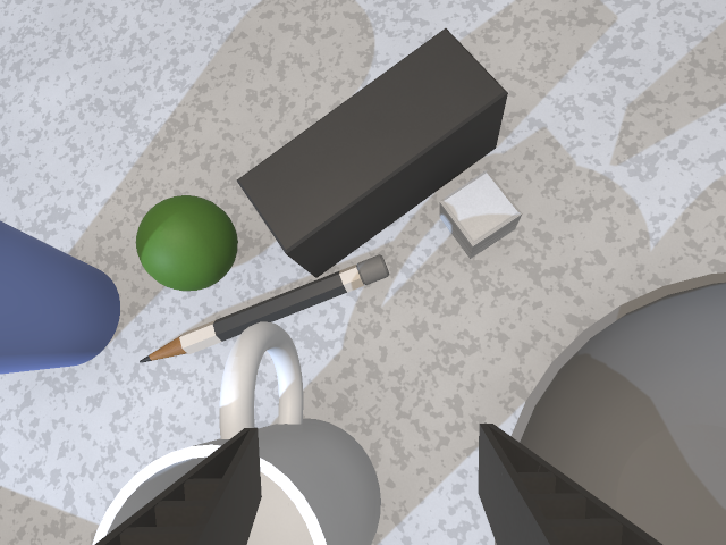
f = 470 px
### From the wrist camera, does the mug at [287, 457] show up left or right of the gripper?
left

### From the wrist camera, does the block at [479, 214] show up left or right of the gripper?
right

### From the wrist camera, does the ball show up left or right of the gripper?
left

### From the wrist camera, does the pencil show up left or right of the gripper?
left

